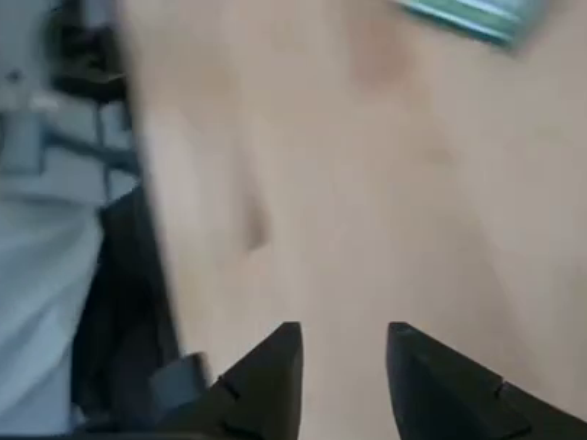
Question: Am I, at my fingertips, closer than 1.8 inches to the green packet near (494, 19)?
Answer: no

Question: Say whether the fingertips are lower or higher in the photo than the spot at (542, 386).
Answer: higher

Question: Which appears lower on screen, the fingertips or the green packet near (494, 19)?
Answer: the fingertips

